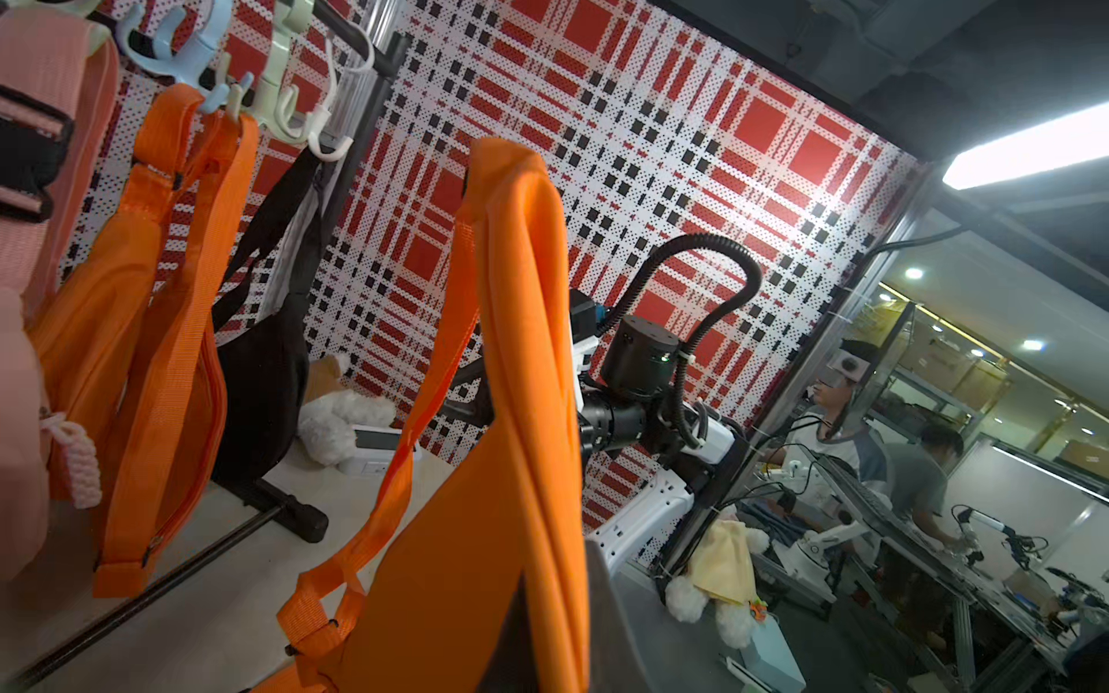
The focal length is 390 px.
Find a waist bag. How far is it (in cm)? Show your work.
Pixel: (110, 338)
Opposite edges: (100, 596), (161, 94)
Size in pixels = √((161 − 100)² + (596 − 94)²) = 506 px
Physical size ≈ 36.1 cm
Distance = focal length × physical size ÷ size in pixels = 390 × 36.1 ÷ 506 = 27.8 cm
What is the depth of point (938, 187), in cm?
65.5
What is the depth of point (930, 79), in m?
2.28
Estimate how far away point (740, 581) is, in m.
0.80
